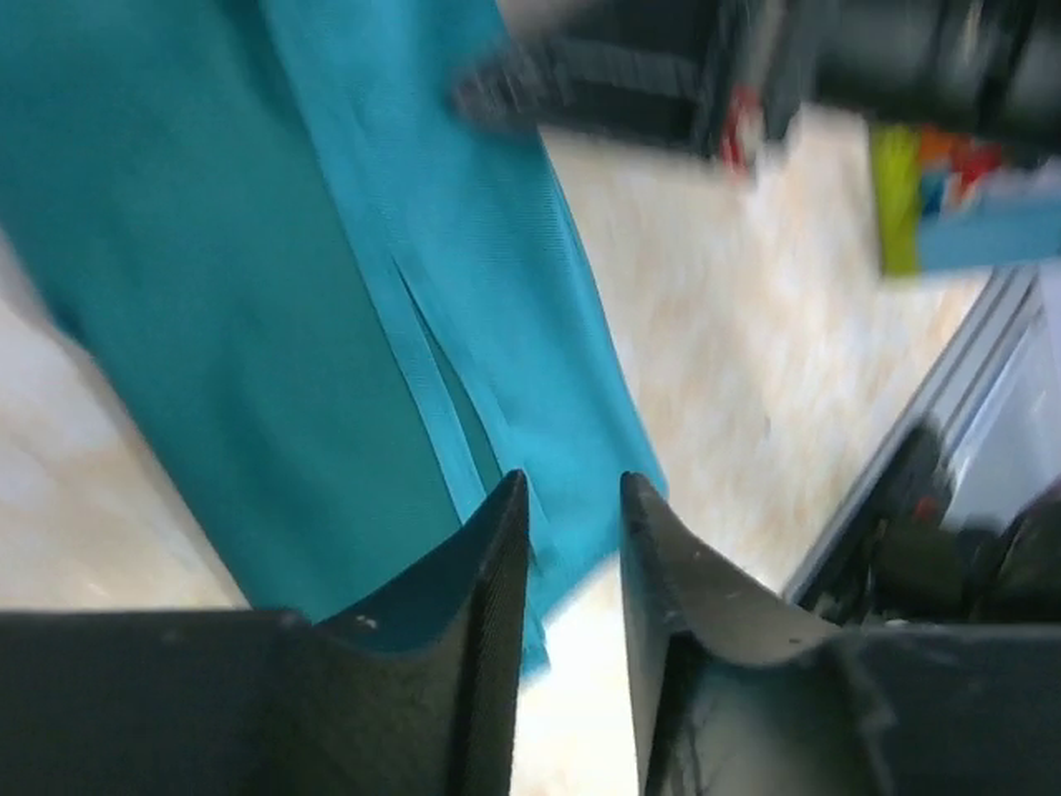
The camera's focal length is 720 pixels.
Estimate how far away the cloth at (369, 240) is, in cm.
22.7
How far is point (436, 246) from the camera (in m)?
0.234
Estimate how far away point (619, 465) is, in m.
0.294
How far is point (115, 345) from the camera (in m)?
0.178
